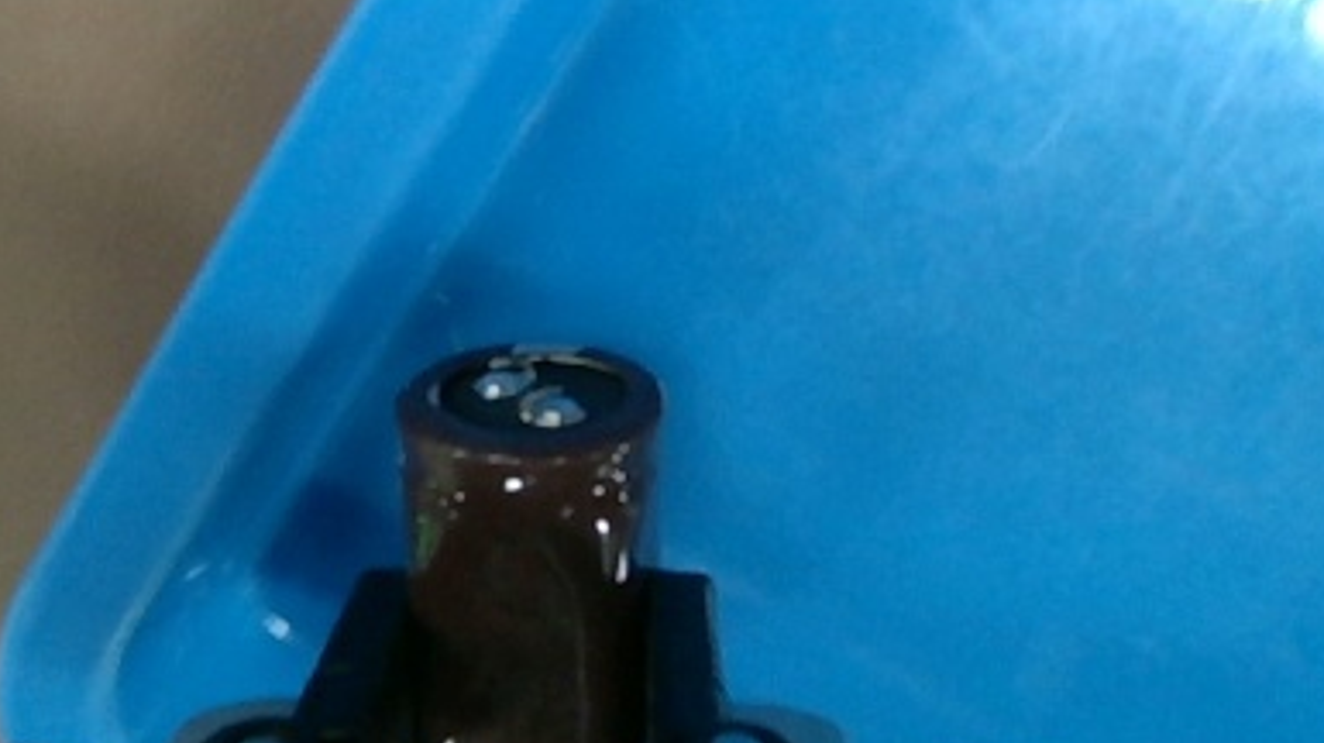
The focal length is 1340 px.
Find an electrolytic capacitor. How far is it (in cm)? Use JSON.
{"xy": [527, 662], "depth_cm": 13.9}
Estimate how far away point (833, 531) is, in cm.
17.6
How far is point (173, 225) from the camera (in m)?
0.163
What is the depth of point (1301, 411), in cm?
17.3
